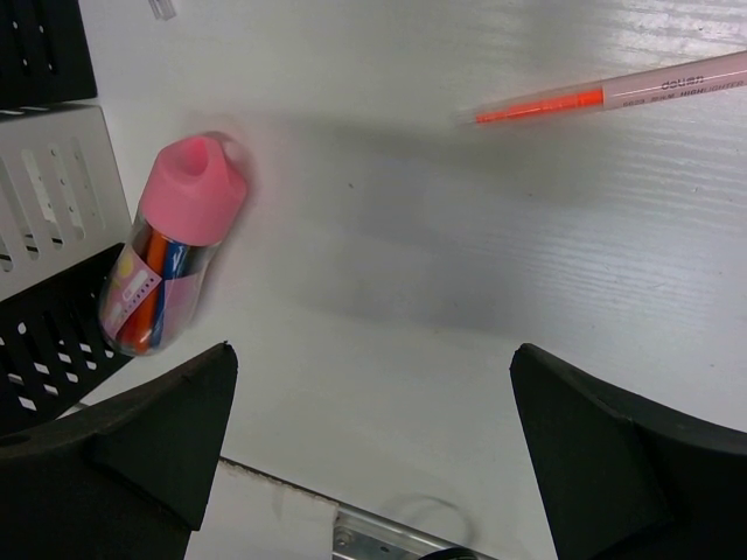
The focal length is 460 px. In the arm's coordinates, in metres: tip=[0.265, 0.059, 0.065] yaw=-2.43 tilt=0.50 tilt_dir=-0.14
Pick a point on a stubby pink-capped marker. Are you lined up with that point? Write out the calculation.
Stubby pink-capped marker: at (175, 256)
Spot straight below the gripper: (433, 255)
Error right in the image ≈ -0.118 m
Error up in the image ≈ -0.001 m
Image right, in the arm's axes = (cos(yaw), sin(yaw)) = (cos(-2.43), sin(-2.43)) = (-0.757, -0.653)
Image up, in the arm's axes = (-sin(yaw), cos(yaw)) = (0.653, -0.757)
Move = error right * image right + error up * image up = -0.118 * (-0.757, -0.653) + (-0.001) * (0.653, -0.757) = (0.089, 0.078) m
New position = tip + move = (0.265, 0.059) + (0.089, 0.078) = (0.354, 0.137) m
Length of the move = sqrt(0.089^2 + 0.078^2) = 0.118 m
Lined up (within 0.02 m)? 0.118 >= 0.02, so no
